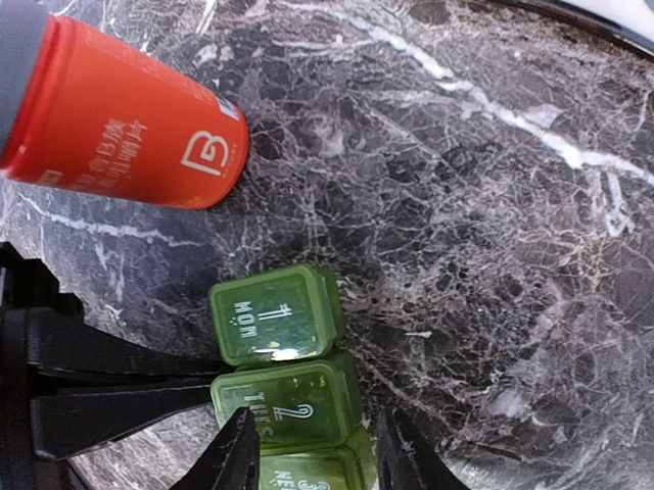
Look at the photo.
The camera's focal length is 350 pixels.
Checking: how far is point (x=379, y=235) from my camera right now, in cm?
11.7

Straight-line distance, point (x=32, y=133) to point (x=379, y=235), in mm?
109

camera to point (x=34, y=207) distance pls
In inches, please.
9.5

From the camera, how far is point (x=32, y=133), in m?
0.064

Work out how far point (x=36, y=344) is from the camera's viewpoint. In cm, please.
8.1

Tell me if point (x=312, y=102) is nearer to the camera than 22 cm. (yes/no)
yes

